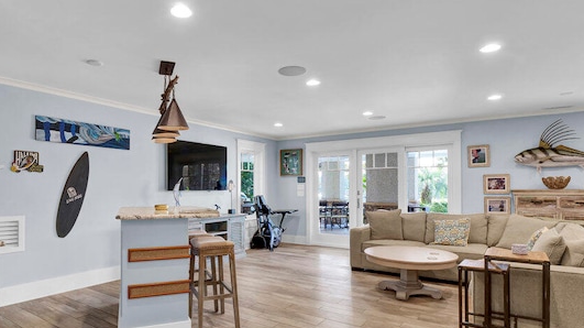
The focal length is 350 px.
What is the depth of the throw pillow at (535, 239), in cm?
324.2
